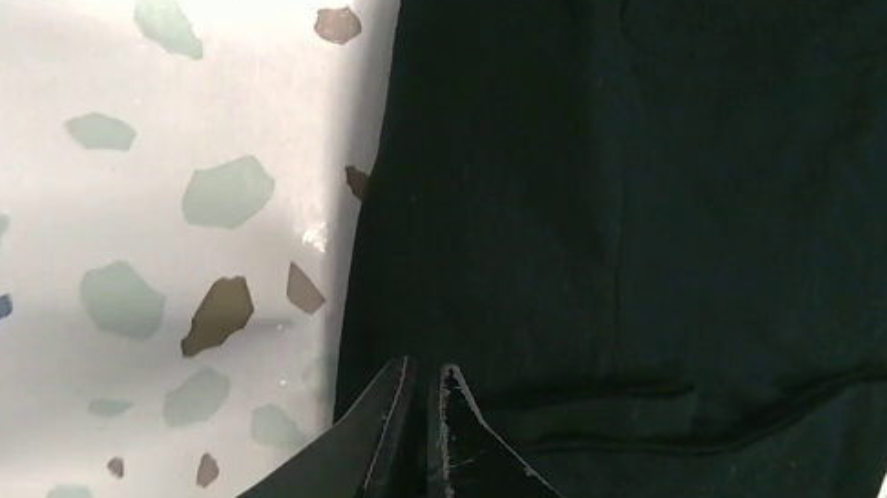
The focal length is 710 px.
1. How far are the gripper fingertips from the black cloth located at column 709, row 50? In cm, please.
12.6 cm
